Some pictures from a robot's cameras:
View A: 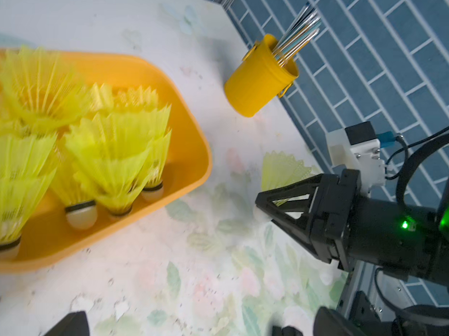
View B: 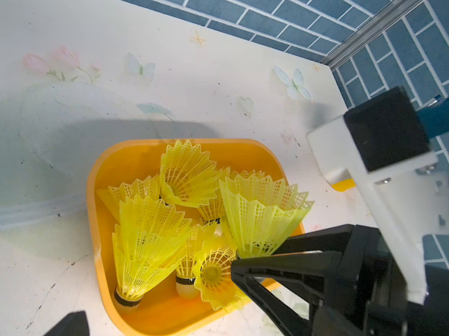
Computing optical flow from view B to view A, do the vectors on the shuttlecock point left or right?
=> Left
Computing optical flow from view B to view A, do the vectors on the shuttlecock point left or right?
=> Left
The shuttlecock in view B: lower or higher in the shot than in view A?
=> Lower
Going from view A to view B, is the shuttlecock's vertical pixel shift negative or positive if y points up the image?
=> Negative
